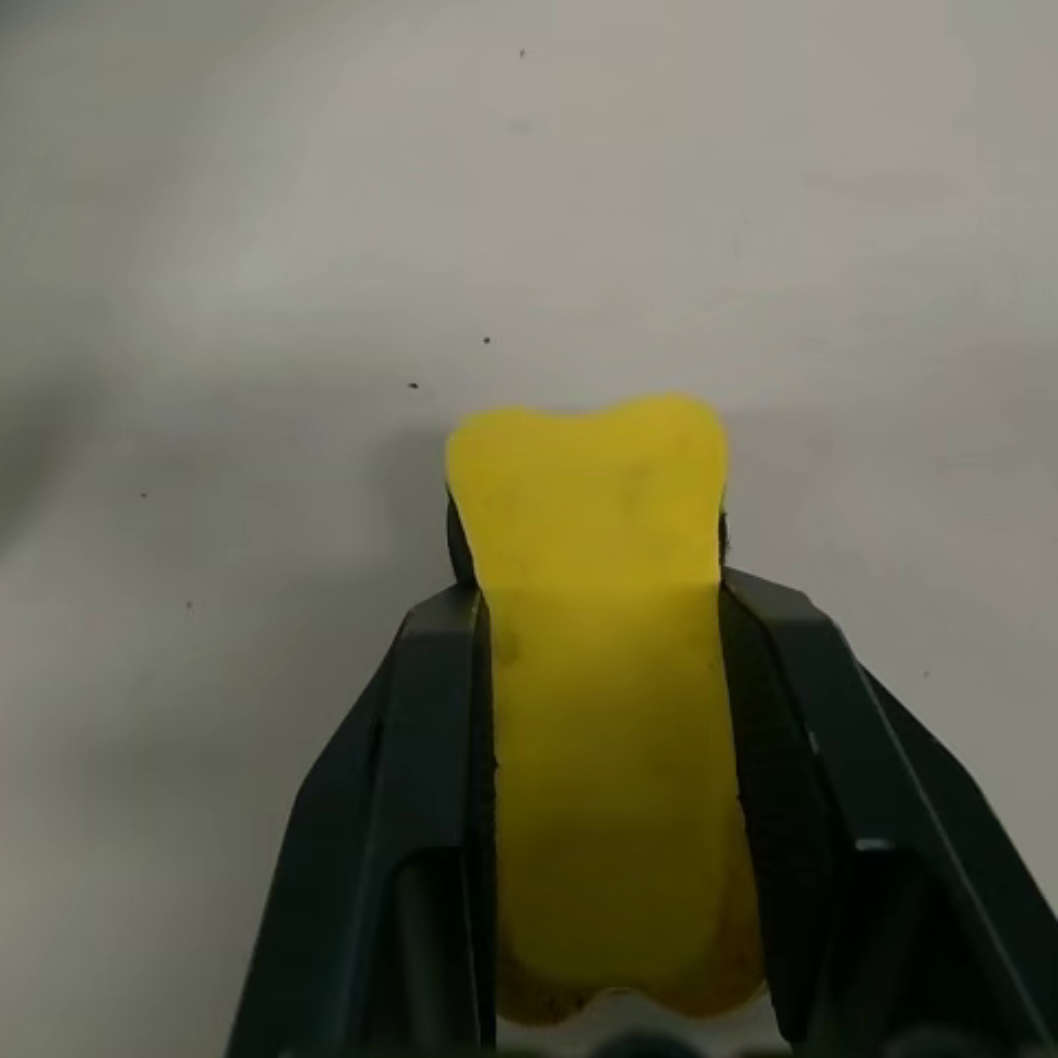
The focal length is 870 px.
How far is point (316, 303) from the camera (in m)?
0.131
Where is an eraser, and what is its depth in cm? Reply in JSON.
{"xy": [600, 664], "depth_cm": 8.9}
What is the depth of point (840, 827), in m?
0.063
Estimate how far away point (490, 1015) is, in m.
0.068
